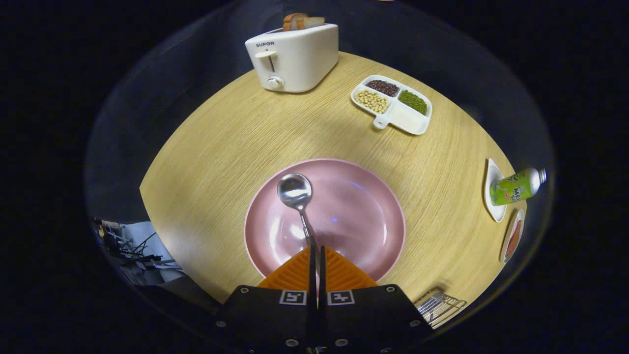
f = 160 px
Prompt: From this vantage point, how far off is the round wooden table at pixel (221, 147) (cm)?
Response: Seen from the camera, the round wooden table at pixel (221, 147) lies at a depth of 26.2 cm.

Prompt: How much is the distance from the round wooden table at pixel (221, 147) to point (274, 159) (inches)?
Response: Measured in 3D, the distance from the round wooden table at pixel (221, 147) to point (274, 159) is 4.8 in.

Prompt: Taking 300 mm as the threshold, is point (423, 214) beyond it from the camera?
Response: nope

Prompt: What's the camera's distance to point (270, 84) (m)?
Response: Along the camera's viewing axis, point (270, 84) is 0.252 m out.

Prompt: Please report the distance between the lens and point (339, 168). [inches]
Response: Point (339, 168) has a depth from the camera of 8.3 in.

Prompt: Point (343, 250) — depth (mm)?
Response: Point (343, 250) sits 197 mm from the camera.

